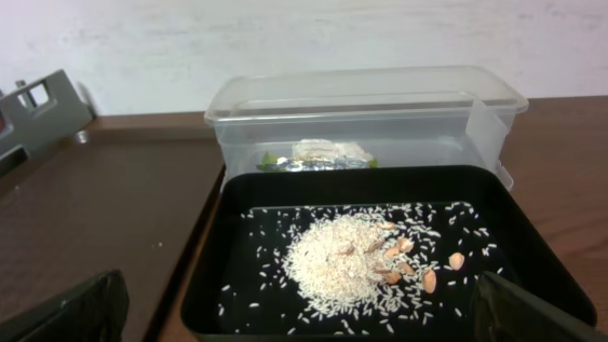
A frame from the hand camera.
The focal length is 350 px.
### How far away from the viewer does point x=211, y=65 sit? A rough figure will do. Tell me briefly.
By my estimate, point x=211, y=65 is 0.58 meters from the camera.

### Which has the larger distance to the camera, point x=509, y=242 or point x=69, y=186? Use a full sentence.
In this photo, of point x=509, y=242 and point x=69, y=186, the more distant one is point x=69, y=186.

### What's the range from the camera to point x=592, y=131? A rough figure will do. Tell me briefly.
Looking through the camera, point x=592, y=131 is about 0.48 meters away.

### Guess how far point x=123, y=201 is from the lens. A rough figure will do. Use a full sentence.
From the viewpoint of this photo, point x=123, y=201 is 0.41 meters away.

### What distance separates point x=76, y=219 from the camera? A rough figure will do. Tell me briefly.
The distance from the camera to point x=76, y=219 is 0.39 meters.

### Judging from the image, how far is point x=66, y=94 from point x=592, y=131? A rough figure will do. Tell me briefly.
The 3D distance between point x=66, y=94 and point x=592, y=131 comes to 0.80 meters.

### Could you tell me how far apart point x=509, y=242 and point x=211, y=65 really are? A rough figure will do. Use a full sentence.
A straight line from point x=509, y=242 to point x=211, y=65 would be 0.49 meters long.

